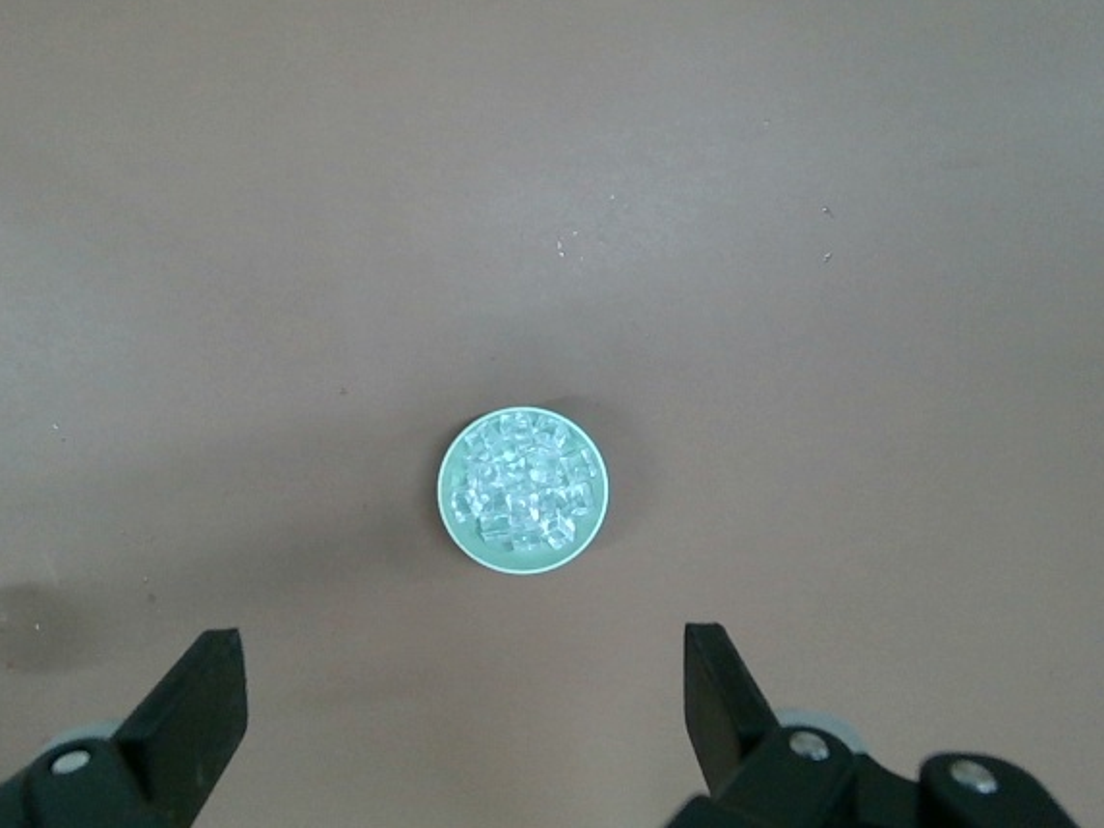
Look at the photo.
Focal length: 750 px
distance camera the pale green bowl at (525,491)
60.6 centimeters
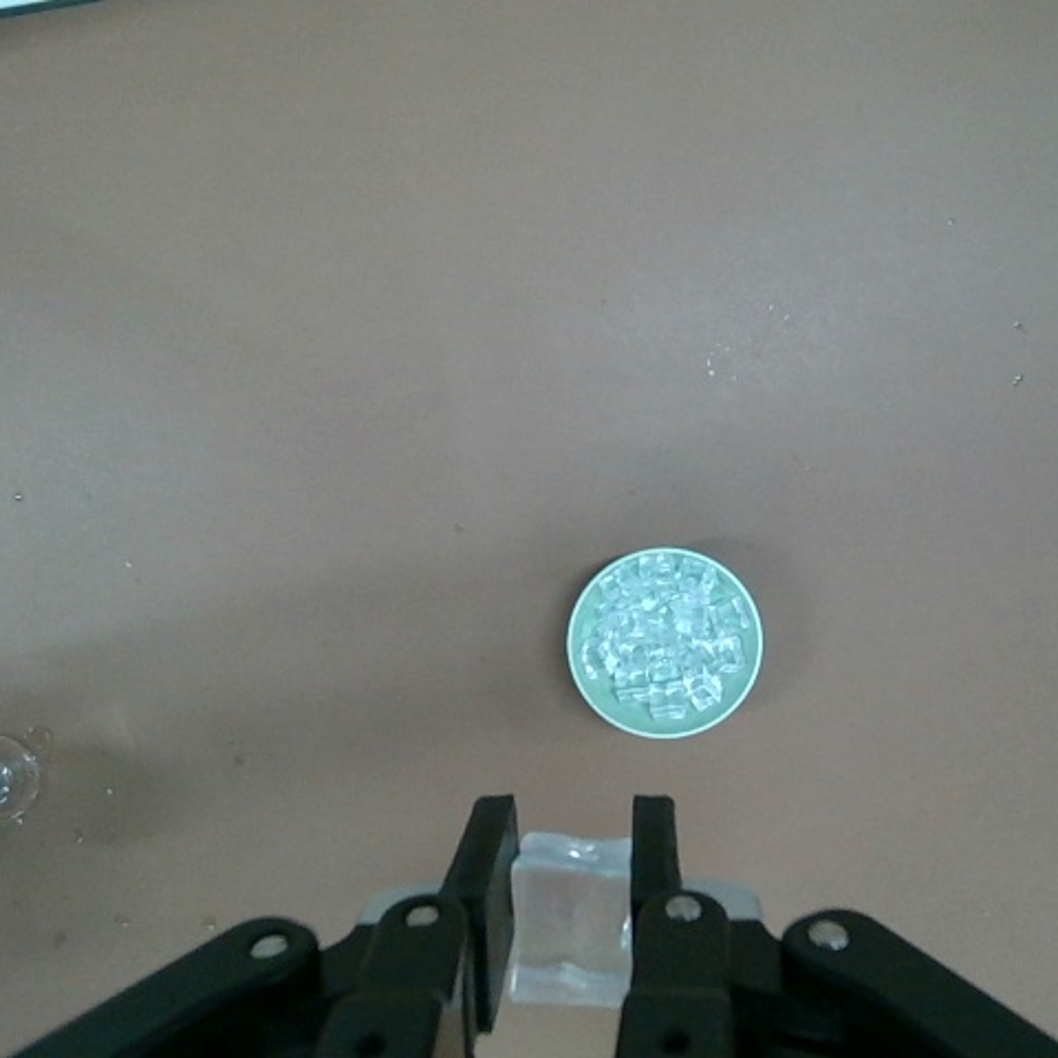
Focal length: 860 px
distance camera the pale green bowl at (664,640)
60.5 centimeters
